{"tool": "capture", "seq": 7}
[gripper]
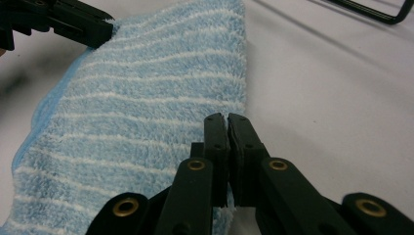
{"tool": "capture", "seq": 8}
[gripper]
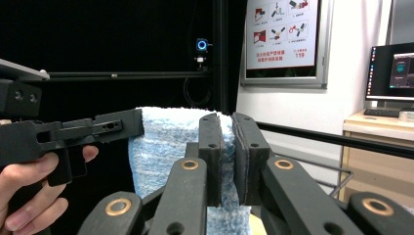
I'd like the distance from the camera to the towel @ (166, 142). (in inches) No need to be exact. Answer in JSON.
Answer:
{"estimate_in": 7}
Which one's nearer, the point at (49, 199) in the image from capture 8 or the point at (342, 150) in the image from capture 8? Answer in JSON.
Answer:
{"estimate": "point at (49, 199) in the image from capture 8"}
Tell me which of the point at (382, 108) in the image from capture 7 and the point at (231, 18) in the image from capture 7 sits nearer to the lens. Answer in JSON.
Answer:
{"estimate": "point at (382, 108) in the image from capture 7"}
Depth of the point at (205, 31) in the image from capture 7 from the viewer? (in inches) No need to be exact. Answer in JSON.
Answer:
{"estimate_in": 5}
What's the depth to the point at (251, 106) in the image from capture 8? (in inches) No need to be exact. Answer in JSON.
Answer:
{"estimate_in": 65}
